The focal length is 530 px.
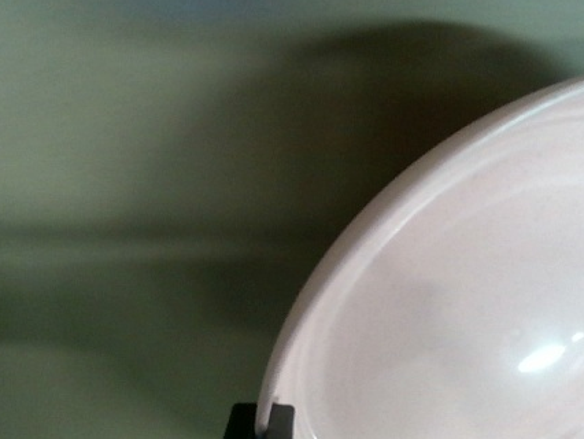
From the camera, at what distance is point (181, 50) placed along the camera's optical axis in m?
0.152

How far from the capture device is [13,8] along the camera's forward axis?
0.458ft

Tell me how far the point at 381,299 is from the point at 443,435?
7.5cm

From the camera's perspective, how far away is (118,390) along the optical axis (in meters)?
0.207

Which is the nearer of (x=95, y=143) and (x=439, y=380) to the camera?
(x=95, y=143)

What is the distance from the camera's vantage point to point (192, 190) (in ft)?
0.568

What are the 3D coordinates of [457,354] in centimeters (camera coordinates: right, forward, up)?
(5.6, 17.8, -4.6)

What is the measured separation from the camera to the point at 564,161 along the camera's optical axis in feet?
0.490

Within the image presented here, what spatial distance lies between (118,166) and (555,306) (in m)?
0.151

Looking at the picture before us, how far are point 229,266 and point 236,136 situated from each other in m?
0.048

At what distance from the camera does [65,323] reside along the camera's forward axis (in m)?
0.188

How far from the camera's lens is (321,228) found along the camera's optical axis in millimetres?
189

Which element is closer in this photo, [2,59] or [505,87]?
[2,59]

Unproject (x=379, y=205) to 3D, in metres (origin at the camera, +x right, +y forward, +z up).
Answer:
(0.022, 0.132, 0.003)

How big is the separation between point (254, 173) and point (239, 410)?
7.4 centimetres

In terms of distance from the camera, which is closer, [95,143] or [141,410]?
[95,143]

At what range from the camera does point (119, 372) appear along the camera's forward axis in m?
0.203

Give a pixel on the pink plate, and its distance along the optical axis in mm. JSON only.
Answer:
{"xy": [510, 317], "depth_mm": 176}
